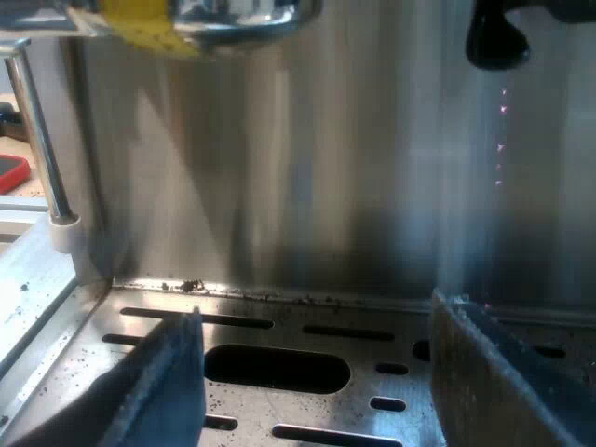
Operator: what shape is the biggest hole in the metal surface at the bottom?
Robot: It's a long oval with rounded ends.
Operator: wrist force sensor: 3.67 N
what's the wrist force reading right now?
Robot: 3.67 N
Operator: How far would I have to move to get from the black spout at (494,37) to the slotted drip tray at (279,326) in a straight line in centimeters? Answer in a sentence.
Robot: I'd say 14.8 centimetres.
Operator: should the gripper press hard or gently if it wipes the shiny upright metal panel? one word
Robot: Gently
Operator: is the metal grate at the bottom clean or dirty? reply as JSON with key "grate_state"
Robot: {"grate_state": "dirty"}
